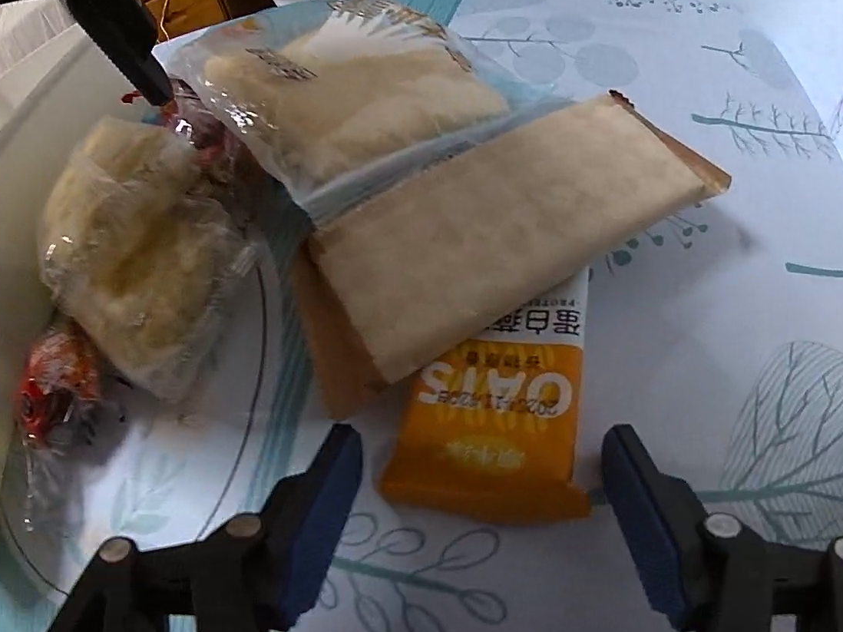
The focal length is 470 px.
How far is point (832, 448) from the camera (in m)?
0.115
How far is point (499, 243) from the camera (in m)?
0.123
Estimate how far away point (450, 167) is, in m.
0.139
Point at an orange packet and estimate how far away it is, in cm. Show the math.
Position in the image: (492, 432)
Edge pixels: (408, 400), (581, 397)
Apparent size = √((581 − 408)² + (400 − 397)²) = 173 px
True size ≈ 4.3 cm
Depth = focal length × true size / apparent size = 470 × 4.3 / 173 = 11.7 cm
